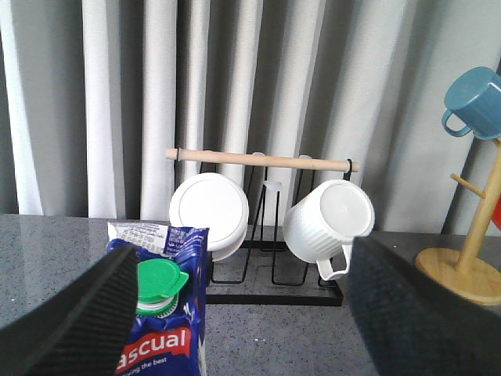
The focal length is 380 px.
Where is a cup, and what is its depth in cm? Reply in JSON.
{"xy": [322, 225], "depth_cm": 42.2}
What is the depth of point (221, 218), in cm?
41.7
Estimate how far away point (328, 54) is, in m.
0.60
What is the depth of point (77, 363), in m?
0.07
